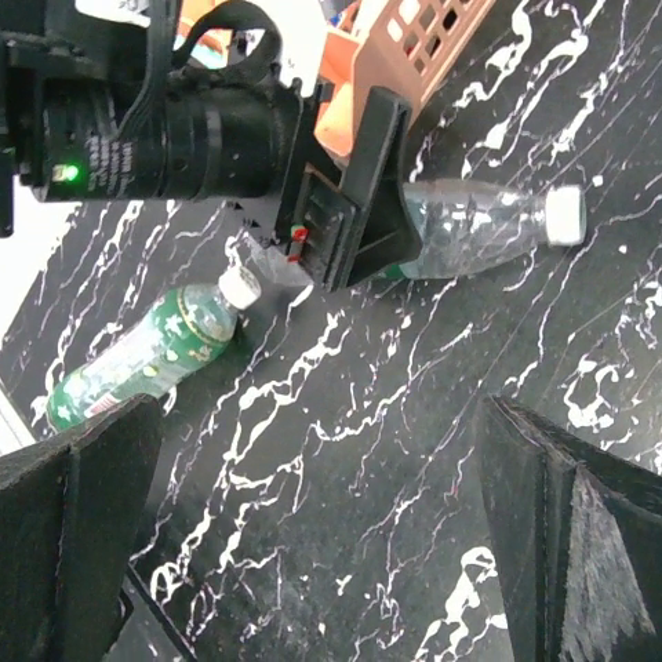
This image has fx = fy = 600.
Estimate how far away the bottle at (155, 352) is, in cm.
47.1
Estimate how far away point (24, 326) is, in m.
0.671
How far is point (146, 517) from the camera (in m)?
0.513
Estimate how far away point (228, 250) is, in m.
0.526
